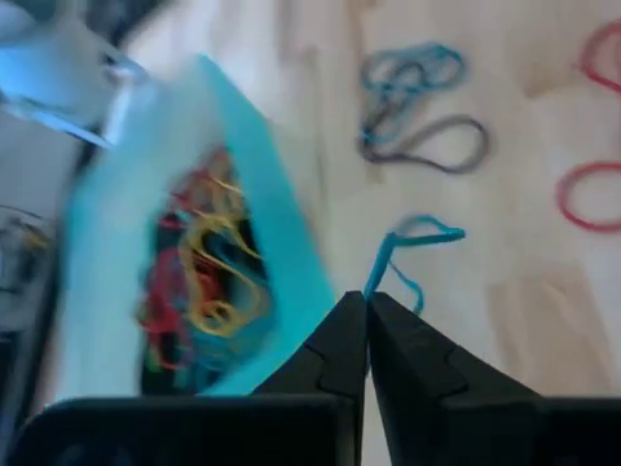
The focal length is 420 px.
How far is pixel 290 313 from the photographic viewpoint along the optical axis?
20.1 centimetres

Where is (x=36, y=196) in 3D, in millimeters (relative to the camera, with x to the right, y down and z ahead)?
(-1883, -254, 2950)

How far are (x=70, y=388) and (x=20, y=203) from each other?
10.844ft

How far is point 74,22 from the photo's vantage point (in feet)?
1.34

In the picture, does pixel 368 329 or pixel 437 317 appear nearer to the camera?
pixel 368 329

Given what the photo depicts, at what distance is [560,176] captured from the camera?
0.632ft

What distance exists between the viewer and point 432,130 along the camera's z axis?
24.7cm

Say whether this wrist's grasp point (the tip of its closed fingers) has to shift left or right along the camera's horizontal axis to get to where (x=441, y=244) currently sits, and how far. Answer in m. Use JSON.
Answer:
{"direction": "right", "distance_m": 0.054}

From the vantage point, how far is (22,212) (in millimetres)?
2995

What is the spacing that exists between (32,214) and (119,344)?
304.7 cm

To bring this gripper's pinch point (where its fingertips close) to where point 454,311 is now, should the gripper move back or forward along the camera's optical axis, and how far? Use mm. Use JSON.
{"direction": "forward", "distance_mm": 92}

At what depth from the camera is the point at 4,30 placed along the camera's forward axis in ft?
1.24

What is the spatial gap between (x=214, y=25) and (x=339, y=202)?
32.4 centimetres

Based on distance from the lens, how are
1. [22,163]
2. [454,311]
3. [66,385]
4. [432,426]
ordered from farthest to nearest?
[22,163] > [66,385] > [454,311] > [432,426]

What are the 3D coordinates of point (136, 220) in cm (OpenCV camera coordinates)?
(-17.3, -1.2, 42.4)

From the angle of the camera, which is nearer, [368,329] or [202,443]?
[202,443]

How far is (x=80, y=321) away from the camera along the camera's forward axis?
16.52 inches

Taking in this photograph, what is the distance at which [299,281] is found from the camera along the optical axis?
226mm

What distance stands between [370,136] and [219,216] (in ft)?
0.39

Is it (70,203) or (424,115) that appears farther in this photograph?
(70,203)

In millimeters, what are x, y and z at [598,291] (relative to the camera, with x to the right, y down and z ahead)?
(120, 24, 167)

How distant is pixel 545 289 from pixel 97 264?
0.41 meters

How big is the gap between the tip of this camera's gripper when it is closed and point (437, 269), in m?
0.12

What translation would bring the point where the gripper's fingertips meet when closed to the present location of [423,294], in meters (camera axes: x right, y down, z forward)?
(0.044, 0.012, 0.105)

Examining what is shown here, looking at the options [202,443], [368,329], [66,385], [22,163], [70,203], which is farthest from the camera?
[22,163]

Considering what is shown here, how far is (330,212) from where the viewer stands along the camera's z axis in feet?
0.89

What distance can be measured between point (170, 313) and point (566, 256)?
0.24 m
